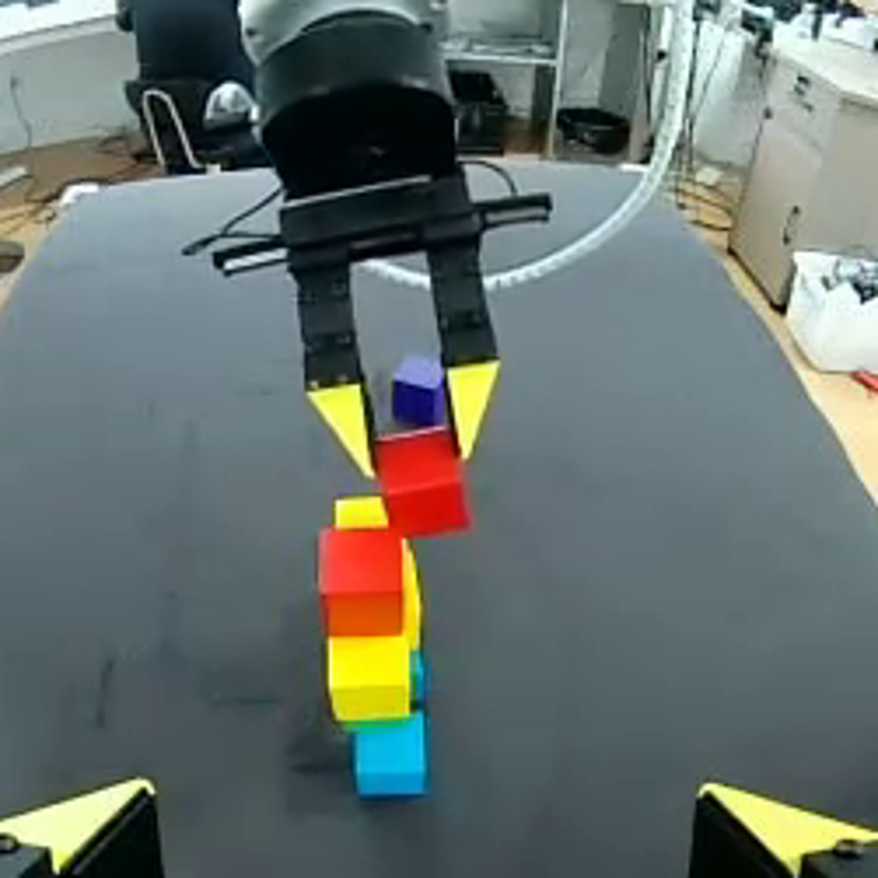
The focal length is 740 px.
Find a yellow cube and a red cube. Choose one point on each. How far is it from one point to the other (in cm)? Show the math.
Yellow cube: pixel (369, 669), depth: about 27.4 cm
Red cube: pixel (425, 477), depth: about 27.7 cm
Difference in the image plane: about 7.5 cm
Depth difference = 27.7 - 27.4 = 0.3 cm
Total distance = sqrt(difference in the image plane^2 + depth difference^2) = sqrt(7.5^2 + 0.3^2) = 7.5 cm
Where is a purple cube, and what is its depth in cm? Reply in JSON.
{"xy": [414, 397], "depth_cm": 47.7}
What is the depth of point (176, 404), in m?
0.499
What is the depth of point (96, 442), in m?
0.473
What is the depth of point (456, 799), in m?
0.328
